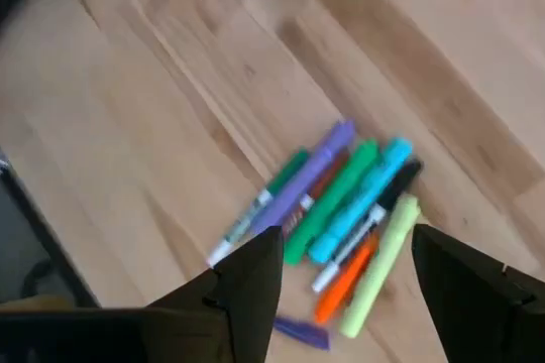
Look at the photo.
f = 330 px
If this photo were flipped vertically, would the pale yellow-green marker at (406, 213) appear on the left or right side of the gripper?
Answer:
Right
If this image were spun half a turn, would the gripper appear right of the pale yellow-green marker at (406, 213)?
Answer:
Yes
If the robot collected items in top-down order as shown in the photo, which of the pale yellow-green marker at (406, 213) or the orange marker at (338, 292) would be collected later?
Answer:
The orange marker
